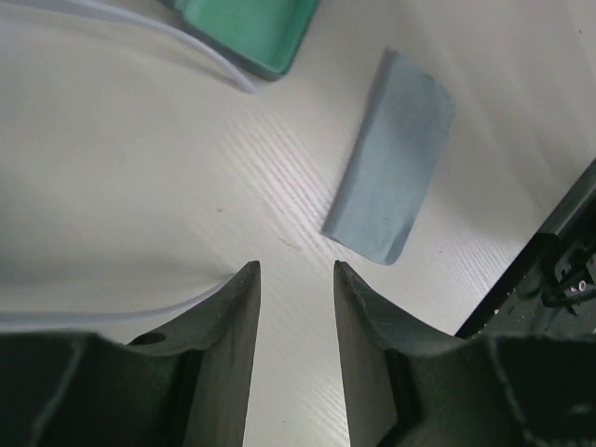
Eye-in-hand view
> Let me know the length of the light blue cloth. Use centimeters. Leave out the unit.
14.4
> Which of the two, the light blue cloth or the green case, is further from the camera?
light blue cloth
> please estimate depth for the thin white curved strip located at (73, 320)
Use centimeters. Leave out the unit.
19.7
